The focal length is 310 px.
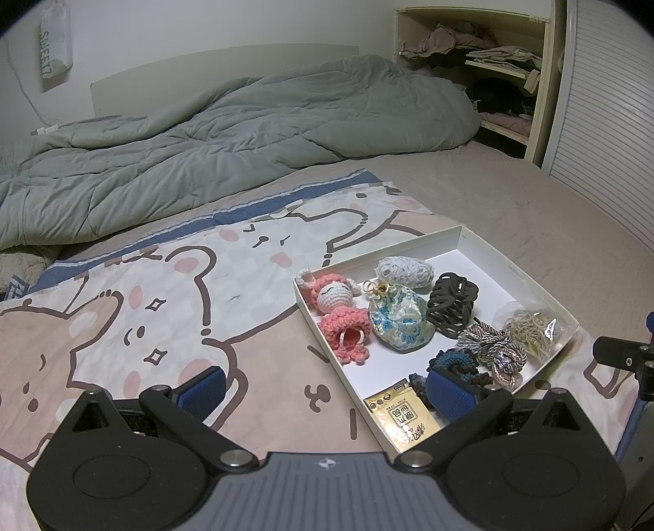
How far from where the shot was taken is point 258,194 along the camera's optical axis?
27.98 inches

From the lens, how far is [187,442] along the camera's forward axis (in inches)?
2.52

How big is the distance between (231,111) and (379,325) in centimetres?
89.0

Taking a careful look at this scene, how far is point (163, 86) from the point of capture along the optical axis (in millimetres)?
820

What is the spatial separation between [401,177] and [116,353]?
30.49 inches

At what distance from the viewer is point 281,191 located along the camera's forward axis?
71.5cm

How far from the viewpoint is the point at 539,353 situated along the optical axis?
317 mm

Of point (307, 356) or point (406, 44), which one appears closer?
point (307, 356)

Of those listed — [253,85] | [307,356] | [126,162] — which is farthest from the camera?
[253,85]

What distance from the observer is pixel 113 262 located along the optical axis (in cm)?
48.1

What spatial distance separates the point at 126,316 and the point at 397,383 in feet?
1.353

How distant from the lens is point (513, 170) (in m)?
0.841

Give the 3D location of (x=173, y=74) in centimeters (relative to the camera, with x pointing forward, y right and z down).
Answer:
(80.7, -57.8, -84.4)

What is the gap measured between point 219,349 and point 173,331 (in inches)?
3.26

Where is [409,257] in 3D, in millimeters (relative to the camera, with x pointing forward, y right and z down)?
(434, 121, -59)

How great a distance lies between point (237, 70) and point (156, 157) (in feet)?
1.881

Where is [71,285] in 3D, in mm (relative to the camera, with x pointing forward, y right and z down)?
(444, -501, -25)

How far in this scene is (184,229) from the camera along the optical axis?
1.923 ft

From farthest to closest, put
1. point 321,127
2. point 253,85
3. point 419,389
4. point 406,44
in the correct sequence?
point 406,44, point 253,85, point 321,127, point 419,389

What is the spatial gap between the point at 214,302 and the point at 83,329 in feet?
0.816

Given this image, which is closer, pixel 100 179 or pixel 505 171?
pixel 100 179

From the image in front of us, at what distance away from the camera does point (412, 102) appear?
934 millimetres

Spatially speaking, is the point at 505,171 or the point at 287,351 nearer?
the point at 287,351
